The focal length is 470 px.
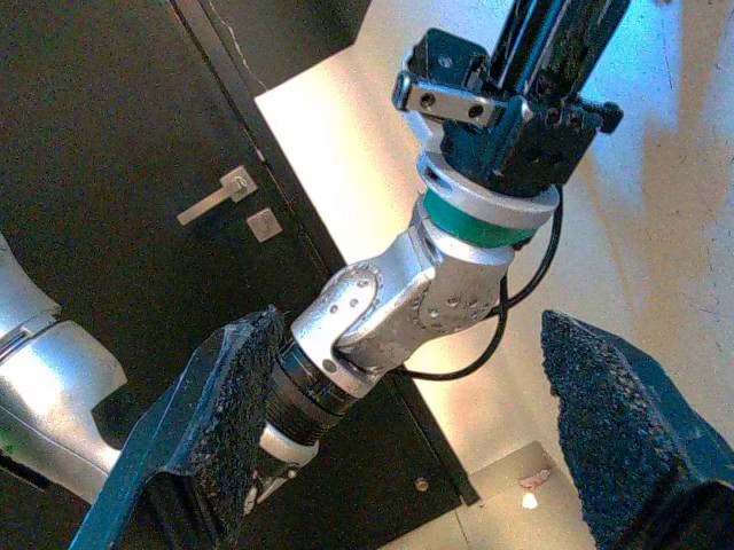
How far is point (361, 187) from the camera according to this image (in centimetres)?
89.5

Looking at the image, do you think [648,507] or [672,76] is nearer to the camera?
[648,507]

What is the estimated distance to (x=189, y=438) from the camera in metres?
0.070

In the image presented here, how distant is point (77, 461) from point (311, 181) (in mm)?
692

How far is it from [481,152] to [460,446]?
87.5cm

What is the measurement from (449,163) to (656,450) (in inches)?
5.67

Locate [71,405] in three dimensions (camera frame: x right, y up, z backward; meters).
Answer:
(-0.150, -0.071, -0.236)

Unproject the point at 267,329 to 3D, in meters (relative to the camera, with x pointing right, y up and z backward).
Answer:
(-0.023, -0.014, -0.106)

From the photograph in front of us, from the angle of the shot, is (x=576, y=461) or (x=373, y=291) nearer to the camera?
(x=576, y=461)

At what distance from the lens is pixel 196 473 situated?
0.067 metres

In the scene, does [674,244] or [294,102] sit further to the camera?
[294,102]

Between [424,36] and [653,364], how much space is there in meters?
0.154

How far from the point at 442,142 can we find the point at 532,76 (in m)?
0.045

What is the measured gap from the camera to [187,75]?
2.772 ft

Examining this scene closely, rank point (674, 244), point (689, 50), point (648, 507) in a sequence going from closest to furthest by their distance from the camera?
point (648, 507) → point (689, 50) → point (674, 244)

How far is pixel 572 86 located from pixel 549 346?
11.1 centimetres

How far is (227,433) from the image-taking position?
7.8 centimetres

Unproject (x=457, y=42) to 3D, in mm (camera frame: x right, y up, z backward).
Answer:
(37, 92, -190)

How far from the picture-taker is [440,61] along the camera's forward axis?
183 millimetres

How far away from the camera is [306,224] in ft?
2.941

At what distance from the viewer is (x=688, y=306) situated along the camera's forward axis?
265mm

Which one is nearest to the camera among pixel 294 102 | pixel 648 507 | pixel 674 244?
pixel 648 507

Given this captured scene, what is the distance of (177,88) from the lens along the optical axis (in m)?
0.847
